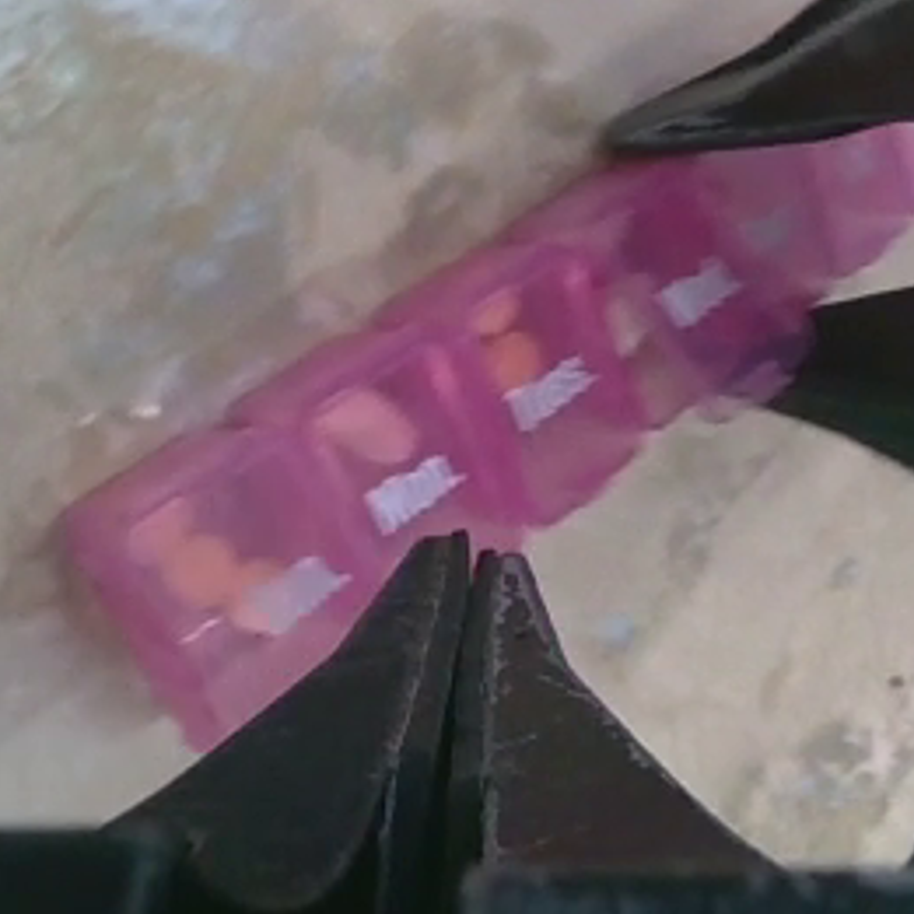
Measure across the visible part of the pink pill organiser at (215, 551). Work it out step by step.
Physical size: about 3.1 cm
Edge pixels: (127, 635), (324, 502)
Size in pixels = sqrt((324 - 127)^2 + (635 - 502)^2) = 238 px
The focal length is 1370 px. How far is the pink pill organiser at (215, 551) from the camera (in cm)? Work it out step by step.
Distance from the camera = focal length * physical size / size in pixels = 1370 * 3.1 / 238 = 17.8 cm
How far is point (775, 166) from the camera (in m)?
0.241
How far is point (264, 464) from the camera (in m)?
0.185
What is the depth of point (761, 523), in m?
0.276
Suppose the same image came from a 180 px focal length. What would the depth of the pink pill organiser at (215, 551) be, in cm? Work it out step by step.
Distance from the camera = focal length * physical size / size in pixels = 180 * 3.1 / 238 = 2.3 cm
